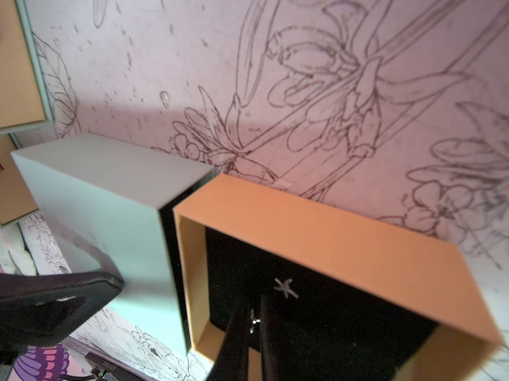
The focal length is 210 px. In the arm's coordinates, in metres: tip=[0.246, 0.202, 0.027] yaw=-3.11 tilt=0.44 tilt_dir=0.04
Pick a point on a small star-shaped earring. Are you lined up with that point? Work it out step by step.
Small star-shaped earring: pixel (283, 287)
Where the gripper would land: (255, 308)
Gap right in the picture: about 0.012 m
Gap up in the picture: about 0.019 m
Picture right, in the arm's axes = (cos(yaw), sin(yaw)) = (cos(-3.11), sin(-3.11)) = (-1.000, -0.032)
Picture up, in the arm's axes = (-sin(yaw), cos(yaw)) = (0.032, -1.000)
Move = gap right * picture right + gap up * picture up = 0.012 * (-1.000, -0.032) + 0.019 * (0.032, -1.000) = (-0.011, -0.019) m
Goal = tip + move = (0.246, 0.202) + (-0.011, -0.019) = (0.235, 0.183) m
Length of the move = sqrt((-0.011)^2 + (-0.019)^2) = 0.022 m
Lined up (within 0.02 m)? 0.022 >= 0.02, so no
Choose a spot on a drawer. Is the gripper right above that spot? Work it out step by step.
Drawer: pixel (1, 101)
Where the gripper would land: (255, 308)
Gap right in the picture: about -0.150 m
Gap up in the picture: about 0.074 m
Picture right, in the arm's axes = (cos(yaw), sin(yaw)) = (cos(-3.11), sin(-3.11)) = (-1.000, -0.032)
Picture up, in the arm's axes = (-sin(yaw), cos(yaw)) = (0.032, -1.000)
Move = gap right * picture right + gap up * picture up = -0.150 * (-1.000, -0.032) + 0.074 * (0.032, -1.000) = (0.152, -0.069) m
Goal = tip + move = (0.246, 0.202) + (0.152, -0.069) = (0.398, 0.133) m
Length of the move = sqrt(0.152^2 + (-0.069)^2) = 0.167 m
Lined up (within 0.02 m)? 0.167 >= 0.02, so no
